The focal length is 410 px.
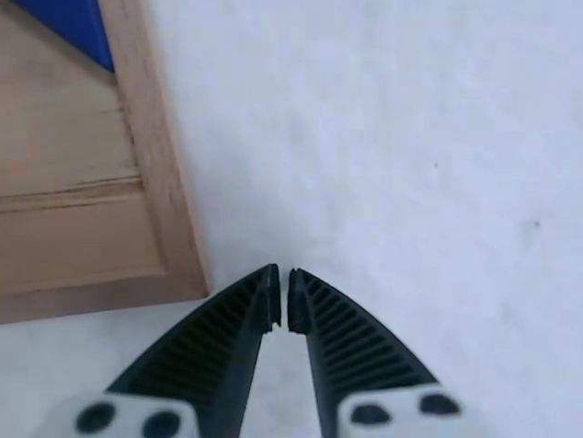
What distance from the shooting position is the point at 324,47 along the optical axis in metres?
0.106

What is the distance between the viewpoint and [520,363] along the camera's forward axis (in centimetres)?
13.5

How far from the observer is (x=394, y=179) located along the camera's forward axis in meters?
0.116

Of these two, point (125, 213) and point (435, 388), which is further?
point (125, 213)

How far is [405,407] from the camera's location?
71 mm

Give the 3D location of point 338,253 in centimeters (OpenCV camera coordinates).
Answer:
(1.4, 1.0, 12.4)

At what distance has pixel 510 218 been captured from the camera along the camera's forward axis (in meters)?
0.119

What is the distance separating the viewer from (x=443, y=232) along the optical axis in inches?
4.76

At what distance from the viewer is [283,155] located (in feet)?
0.377

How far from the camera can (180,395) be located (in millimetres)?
79

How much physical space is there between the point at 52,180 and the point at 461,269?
0.121 m

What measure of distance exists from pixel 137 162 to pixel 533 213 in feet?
0.368

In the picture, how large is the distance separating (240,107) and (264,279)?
0.156ft

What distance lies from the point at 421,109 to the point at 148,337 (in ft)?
0.356

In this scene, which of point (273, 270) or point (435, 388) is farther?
point (273, 270)

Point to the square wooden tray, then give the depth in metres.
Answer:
[154,164], 0.110 metres

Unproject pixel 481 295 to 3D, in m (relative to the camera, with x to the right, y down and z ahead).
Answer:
(0.059, 0.024, 0.127)
